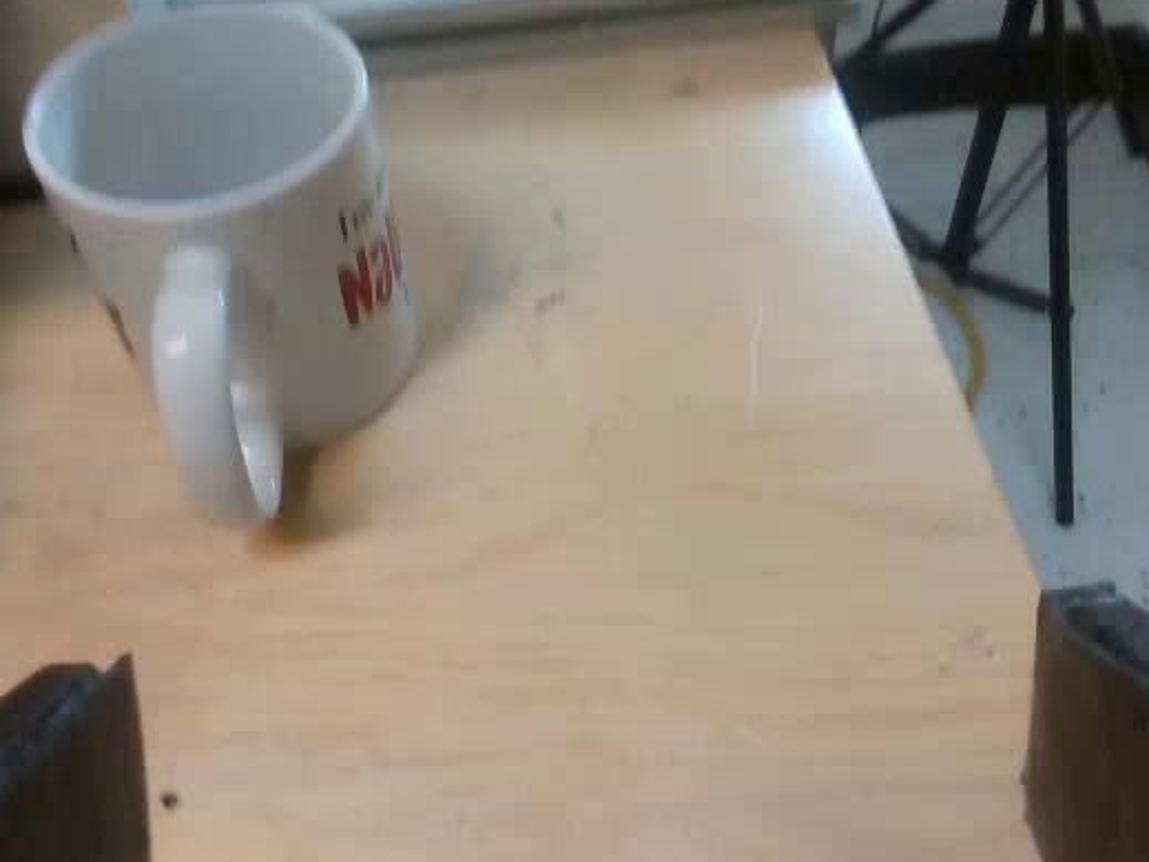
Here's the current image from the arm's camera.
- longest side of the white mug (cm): 11.8
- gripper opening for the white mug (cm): 7.5
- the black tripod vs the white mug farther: black tripod
